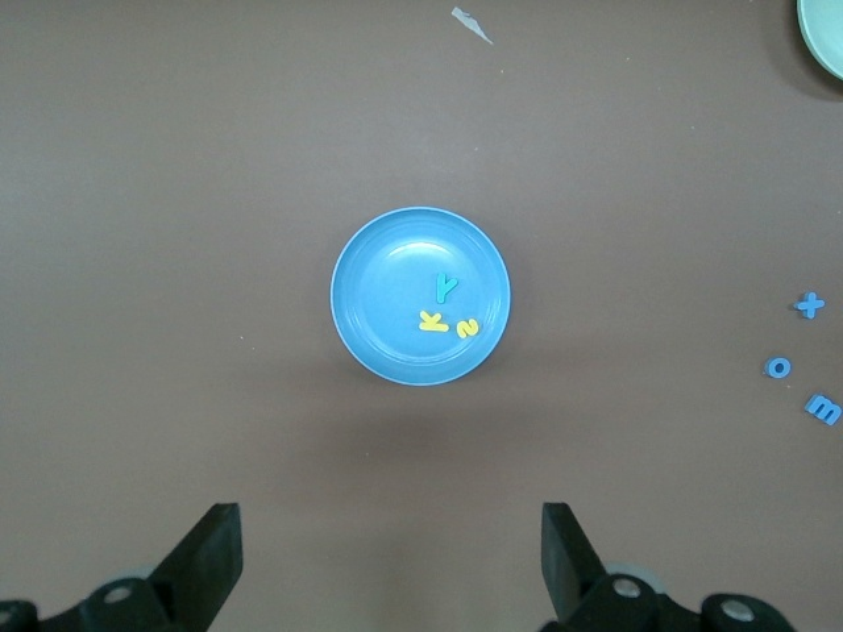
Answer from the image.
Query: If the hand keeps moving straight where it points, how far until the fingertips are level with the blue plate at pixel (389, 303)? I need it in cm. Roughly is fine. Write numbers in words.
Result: Forty-two centimetres.
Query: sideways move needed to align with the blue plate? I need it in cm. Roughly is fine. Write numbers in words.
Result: Left by three centimetres.
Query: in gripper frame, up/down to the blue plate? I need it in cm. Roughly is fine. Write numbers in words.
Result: Up by five centimetres.
